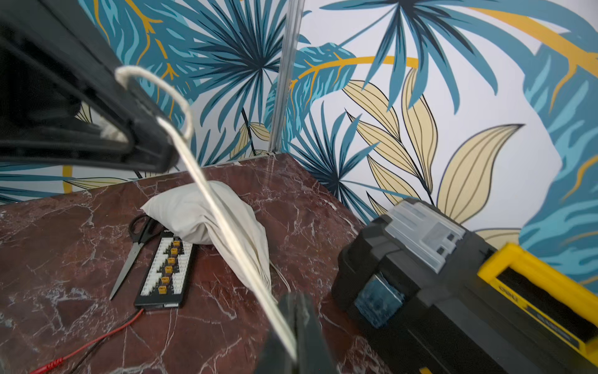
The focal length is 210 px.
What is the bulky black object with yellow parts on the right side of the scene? It is a toolbox.
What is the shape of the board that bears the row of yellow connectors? Rectangular
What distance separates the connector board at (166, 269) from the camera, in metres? 0.364
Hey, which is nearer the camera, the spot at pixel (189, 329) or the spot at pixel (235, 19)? spot at pixel (189, 329)
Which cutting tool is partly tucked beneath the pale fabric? The scissors
